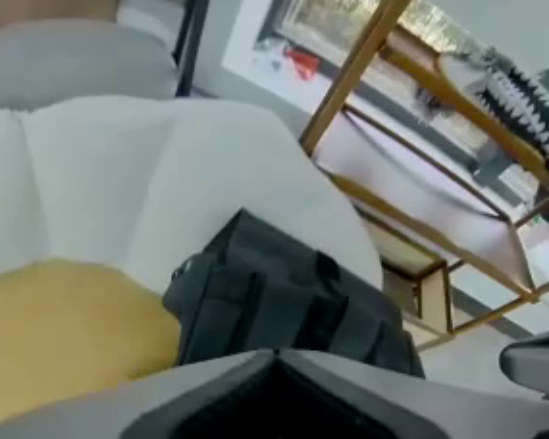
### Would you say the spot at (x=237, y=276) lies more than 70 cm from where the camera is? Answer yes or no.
no

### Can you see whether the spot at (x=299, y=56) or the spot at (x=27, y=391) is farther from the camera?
the spot at (x=299, y=56)

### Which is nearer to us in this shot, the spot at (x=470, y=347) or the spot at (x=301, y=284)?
the spot at (x=301, y=284)

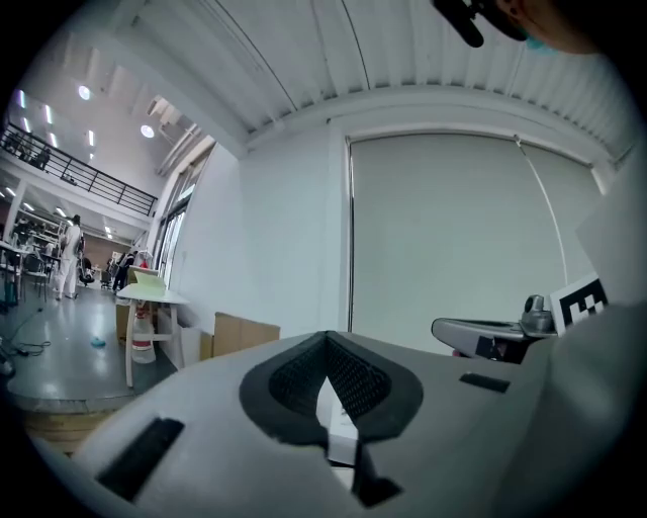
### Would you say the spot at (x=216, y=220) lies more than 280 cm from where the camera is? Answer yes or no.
no

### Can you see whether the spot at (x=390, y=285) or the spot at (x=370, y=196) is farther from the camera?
the spot at (x=370, y=196)

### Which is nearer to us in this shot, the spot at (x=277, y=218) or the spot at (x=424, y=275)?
the spot at (x=424, y=275)

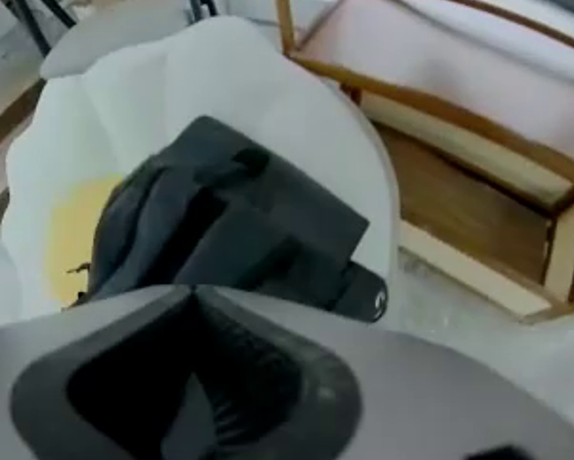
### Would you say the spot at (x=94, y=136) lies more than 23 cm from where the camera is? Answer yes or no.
yes

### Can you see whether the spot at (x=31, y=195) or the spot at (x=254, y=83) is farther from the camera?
the spot at (x=31, y=195)

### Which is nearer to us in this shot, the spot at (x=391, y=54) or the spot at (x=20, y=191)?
the spot at (x=391, y=54)

